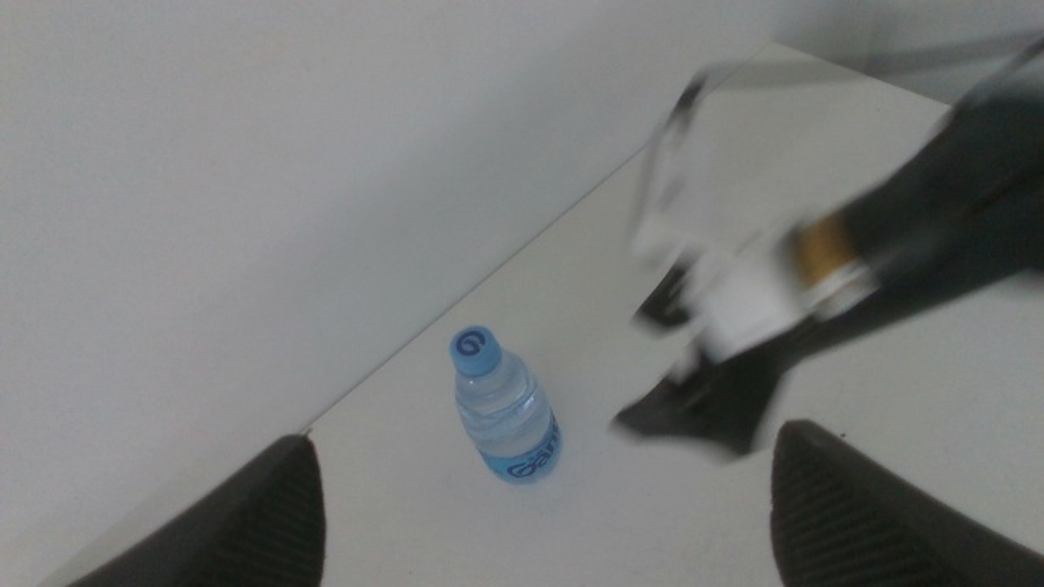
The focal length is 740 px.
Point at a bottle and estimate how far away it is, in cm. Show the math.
Pixel: (508, 406)
Edges: (461, 423), (539, 385)
Span in pixels = sqrt((539 - 461)**2 + (423 - 385)**2) = 87 px
True span ~ 6.2 cm
Distance from the camera = focal length * true span / span in pixels = 740 * 6.2 / 87 = 52.7 cm
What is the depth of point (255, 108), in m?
0.492
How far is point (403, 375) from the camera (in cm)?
71.3
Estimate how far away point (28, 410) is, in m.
0.495
